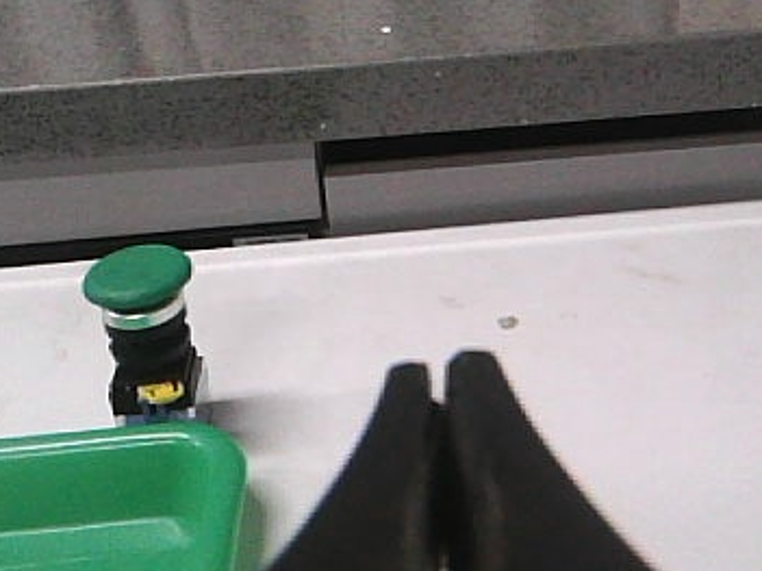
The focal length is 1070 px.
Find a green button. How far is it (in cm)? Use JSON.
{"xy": [137, 278], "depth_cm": 38.5}
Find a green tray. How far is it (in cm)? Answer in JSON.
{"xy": [44, 563], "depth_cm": 36.6}
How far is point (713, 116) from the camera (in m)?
0.56
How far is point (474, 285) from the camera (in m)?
0.51
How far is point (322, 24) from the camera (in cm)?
58.0
